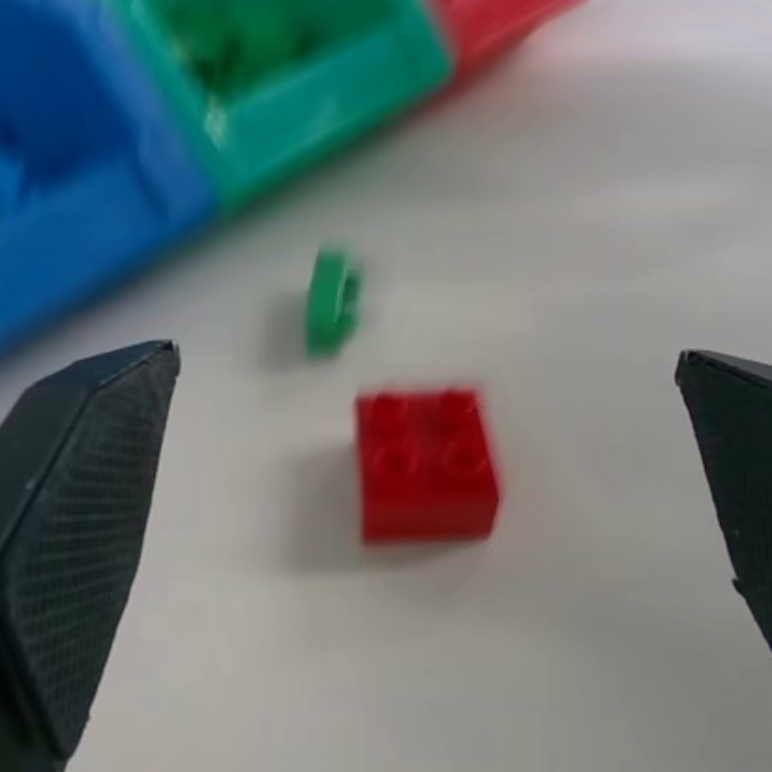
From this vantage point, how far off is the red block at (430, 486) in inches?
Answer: 6.5 in
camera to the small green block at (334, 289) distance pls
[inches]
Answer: 8.5 in
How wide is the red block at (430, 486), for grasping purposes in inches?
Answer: 1.2 in
